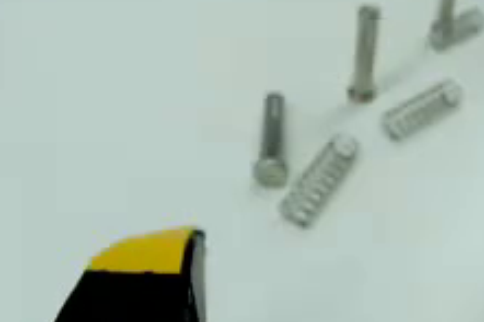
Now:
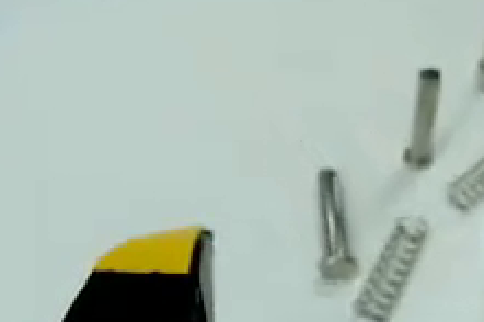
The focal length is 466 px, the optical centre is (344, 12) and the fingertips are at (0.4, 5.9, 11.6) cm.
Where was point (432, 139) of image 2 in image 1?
[374, 76]
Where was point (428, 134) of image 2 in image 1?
[370, 71]
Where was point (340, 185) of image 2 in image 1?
[282, 105]
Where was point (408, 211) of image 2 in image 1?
[341, 132]
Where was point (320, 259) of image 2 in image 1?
[254, 165]
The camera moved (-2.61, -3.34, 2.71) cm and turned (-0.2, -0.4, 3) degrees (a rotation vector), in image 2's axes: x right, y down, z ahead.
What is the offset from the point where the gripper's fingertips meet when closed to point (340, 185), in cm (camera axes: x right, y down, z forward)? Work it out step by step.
Same point in image 1: (282, 105)
Lens distortion: too large to triangulate
Depth ≈ 22.9 cm
Right of the camera ≈ -0.2 cm
Down from the camera ≈ 8.9 cm
From the fingertips = (right, down, depth) − fingertips = (-0.2, 8.9, 22.9) − (0.4, 5.9, 11.6) = (-0.6, 3.0, 11.3) cm
Is that point where the fingertips would close? no
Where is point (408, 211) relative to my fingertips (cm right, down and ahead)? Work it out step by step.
Same point in image 1: (341, 132)
Lens distortion: too large to triangulate
Depth ≈ 21.5 cm
Right of the camera ≈ 3.2 cm
Down from the camera ≈ 9.9 cm
From the fingertips = (right, down, depth) − fingertips = (3.2, 9.9, 21.5) − (0.4, 5.9, 11.6) = (2.8, 4.0, 9.9) cm
Is that point where the fingertips would close? no
